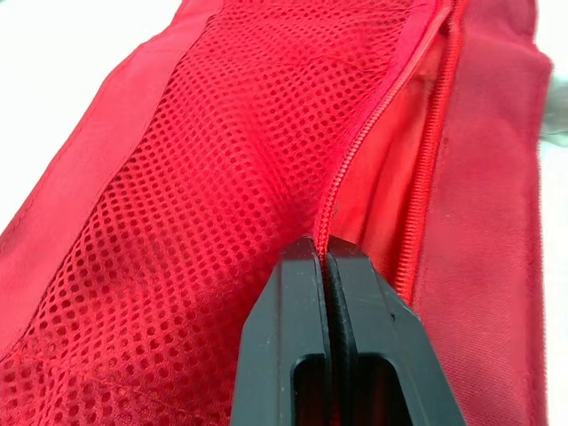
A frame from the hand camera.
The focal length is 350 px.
Of the spot at (500, 169) and the spot at (199, 43), the one sitting further away is the spot at (199, 43).
By my estimate, the spot at (102, 300) is 0.10 m from the camera.
In camera coordinates, the spot at (185, 201) has a depth of 0.12 m.
Comparing how far the spot at (447, 82) and the spot at (548, 256) are from the camera, the farther is the spot at (447, 82).
